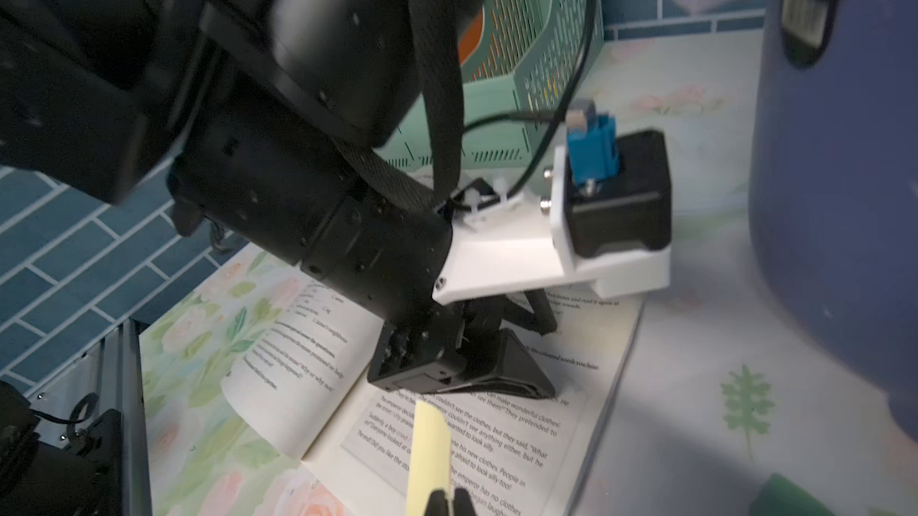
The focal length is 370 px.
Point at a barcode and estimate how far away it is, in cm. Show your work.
Position in the image: (802, 9)
Endpoints: (782, 12), (825, 21)
Size in pixels = sqrt((825 - 782)^2 + (21 - 12)^2) = 44 px
True size ≈ 1.5 cm
Distance from the camera = focal length * true size / size in pixels = 370 * 1.5 / 44 = 12.6 cm
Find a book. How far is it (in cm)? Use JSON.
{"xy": [296, 386], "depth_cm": 26.4}
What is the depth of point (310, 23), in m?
0.105
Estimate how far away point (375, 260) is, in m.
0.151
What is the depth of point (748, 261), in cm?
23.0
